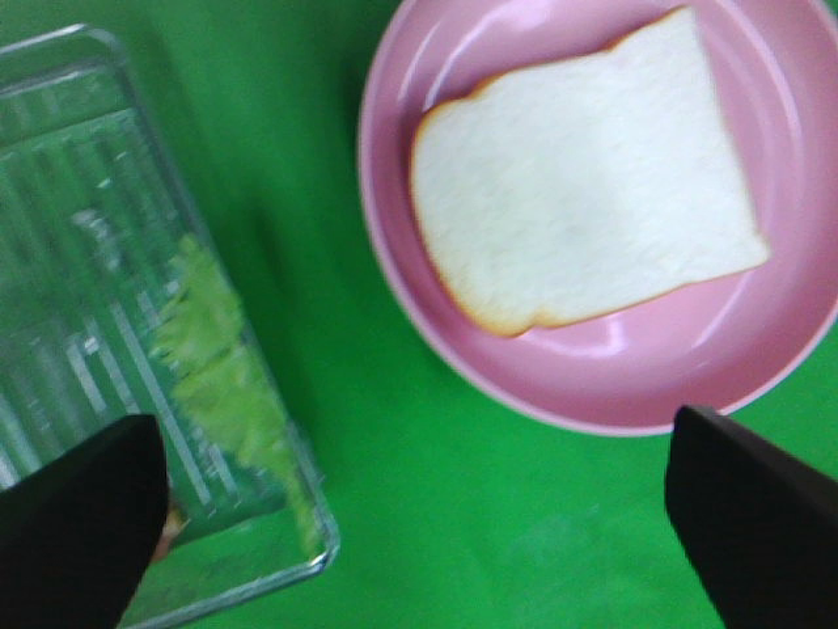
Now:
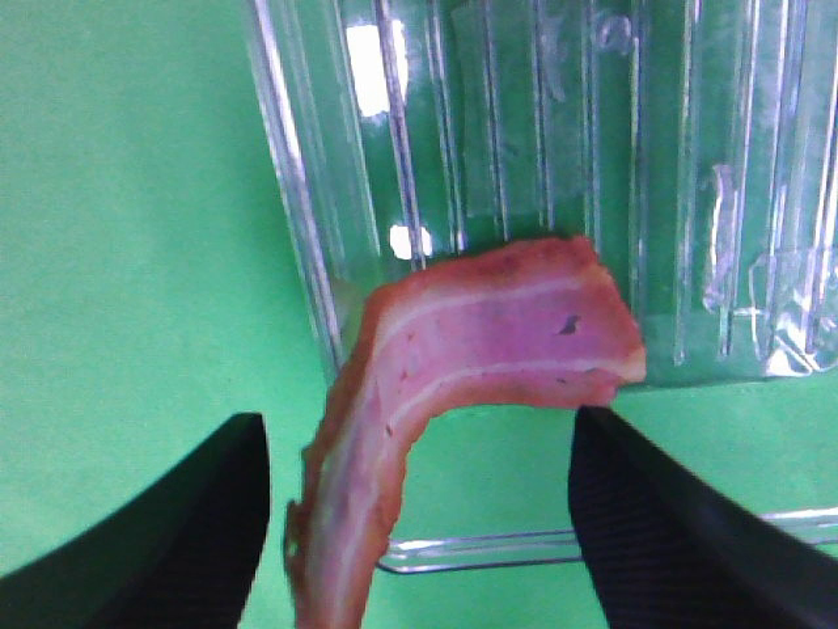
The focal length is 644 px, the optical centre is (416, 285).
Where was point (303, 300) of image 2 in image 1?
out of view
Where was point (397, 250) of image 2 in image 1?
out of view
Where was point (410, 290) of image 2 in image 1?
out of view
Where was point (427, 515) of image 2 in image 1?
out of view
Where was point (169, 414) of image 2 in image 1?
out of view
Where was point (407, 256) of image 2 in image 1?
out of view
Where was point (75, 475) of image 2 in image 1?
out of view
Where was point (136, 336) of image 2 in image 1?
out of view
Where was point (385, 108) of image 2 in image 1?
out of view
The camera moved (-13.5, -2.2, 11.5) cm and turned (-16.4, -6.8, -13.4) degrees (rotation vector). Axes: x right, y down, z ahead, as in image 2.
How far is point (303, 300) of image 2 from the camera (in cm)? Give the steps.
Match in image 1: out of view, so can't triangulate
Depth by eye: about 17.2 cm
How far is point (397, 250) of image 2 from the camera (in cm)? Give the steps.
Match in image 1: out of view, so can't triangulate
Depth by eye: about 16.4 cm
